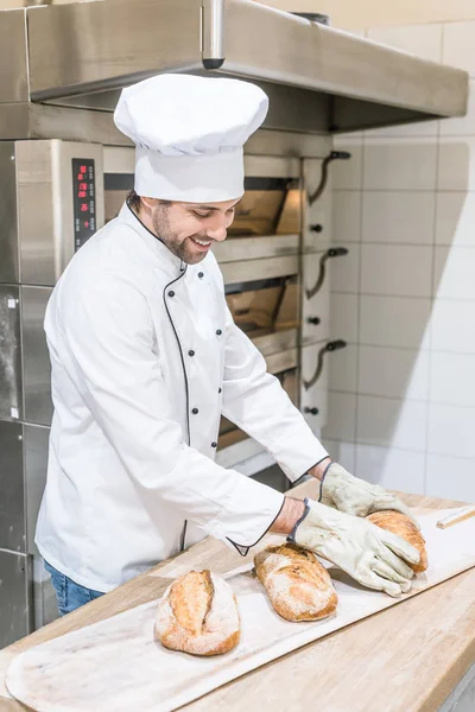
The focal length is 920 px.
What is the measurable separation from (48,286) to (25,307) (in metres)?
0.09

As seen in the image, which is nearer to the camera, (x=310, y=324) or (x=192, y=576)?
(x=192, y=576)

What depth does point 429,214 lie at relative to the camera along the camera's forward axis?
3.11 meters

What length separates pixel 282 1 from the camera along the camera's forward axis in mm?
3184

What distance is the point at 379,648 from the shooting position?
131cm

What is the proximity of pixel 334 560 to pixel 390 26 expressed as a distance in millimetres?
2150

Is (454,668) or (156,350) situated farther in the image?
(156,350)

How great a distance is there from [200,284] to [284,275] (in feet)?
4.00

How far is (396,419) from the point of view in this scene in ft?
10.8

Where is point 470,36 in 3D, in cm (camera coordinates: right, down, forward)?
(74, -102, 293)

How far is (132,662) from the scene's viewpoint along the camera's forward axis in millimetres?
1262

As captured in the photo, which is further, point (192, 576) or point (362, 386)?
point (362, 386)

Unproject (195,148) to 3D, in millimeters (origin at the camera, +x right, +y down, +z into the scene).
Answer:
(-67, -332, 1477)

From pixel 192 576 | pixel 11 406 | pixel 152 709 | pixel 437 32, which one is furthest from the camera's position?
pixel 437 32

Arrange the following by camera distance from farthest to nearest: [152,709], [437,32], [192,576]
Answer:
[437,32] → [192,576] → [152,709]

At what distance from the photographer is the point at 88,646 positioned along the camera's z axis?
51.0 inches

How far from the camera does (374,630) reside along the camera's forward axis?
53.8 inches

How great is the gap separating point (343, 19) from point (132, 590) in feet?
7.50

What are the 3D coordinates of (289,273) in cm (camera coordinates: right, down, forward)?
(16, -26, 291)

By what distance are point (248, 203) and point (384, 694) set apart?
5.85 ft

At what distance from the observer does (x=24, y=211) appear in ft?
6.57

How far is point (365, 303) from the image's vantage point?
329 cm

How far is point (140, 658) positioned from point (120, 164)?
1.24 metres
